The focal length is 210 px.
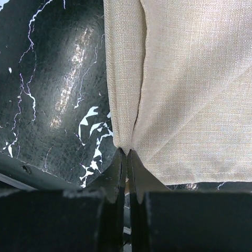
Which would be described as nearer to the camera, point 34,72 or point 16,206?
point 16,206

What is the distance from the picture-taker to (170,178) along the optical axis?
18.9 centimetres

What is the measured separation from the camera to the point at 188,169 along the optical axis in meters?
0.18

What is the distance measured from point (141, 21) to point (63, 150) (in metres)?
0.13

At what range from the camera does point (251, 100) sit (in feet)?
0.53

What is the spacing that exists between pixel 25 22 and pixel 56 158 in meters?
0.12

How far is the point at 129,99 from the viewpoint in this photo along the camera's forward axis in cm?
15.1

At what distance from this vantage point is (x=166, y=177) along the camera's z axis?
18.8cm

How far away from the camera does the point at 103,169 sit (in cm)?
19.7

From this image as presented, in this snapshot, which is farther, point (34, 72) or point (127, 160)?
point (34, 72)

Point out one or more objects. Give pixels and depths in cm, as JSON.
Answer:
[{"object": "napkin", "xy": [211, 78], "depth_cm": 15.6}]

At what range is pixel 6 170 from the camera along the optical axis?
0.695 ft

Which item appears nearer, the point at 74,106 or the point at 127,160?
the point at 127,160

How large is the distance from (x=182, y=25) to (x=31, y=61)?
0.401 feet

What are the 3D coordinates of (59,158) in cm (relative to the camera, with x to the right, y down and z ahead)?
(-6.4, 3.1, 19.8)

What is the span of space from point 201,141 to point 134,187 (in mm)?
112

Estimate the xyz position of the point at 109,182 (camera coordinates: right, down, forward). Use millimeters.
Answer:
(-7, 24, 87)

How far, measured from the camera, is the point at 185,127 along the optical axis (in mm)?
173
